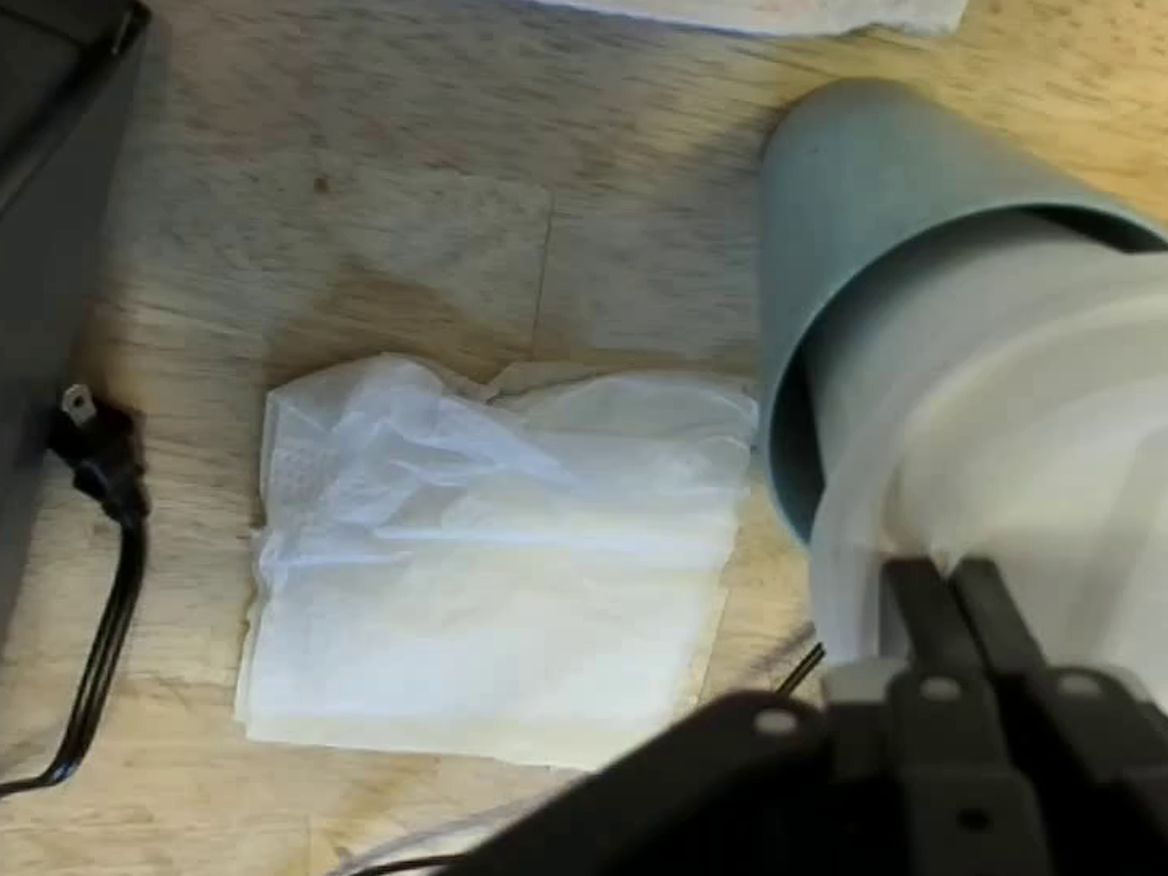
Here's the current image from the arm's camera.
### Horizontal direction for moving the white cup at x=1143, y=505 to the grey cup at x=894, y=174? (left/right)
left

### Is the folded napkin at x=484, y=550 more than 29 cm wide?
No

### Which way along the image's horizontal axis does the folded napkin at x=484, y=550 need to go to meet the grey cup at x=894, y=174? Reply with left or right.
right

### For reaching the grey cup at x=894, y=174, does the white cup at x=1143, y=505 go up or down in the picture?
up

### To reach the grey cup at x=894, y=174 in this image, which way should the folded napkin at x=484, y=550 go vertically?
up

